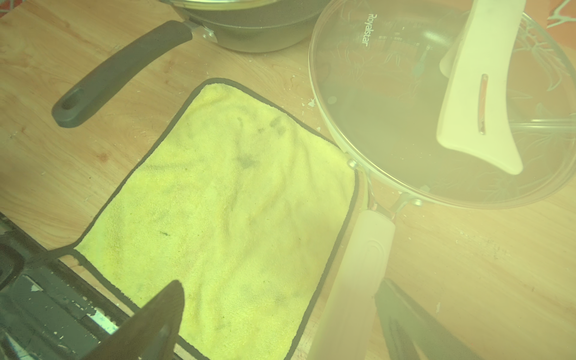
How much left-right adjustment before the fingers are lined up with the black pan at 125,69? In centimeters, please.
16.7 centimeters to the left
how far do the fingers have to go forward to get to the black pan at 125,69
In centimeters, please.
17.1 centimeters
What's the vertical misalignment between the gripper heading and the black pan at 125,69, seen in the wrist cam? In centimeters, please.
8.7 centimeters up
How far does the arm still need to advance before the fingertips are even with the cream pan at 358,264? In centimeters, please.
4.5 centimeters
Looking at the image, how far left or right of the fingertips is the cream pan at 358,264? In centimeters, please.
5.7 centimeters to the right
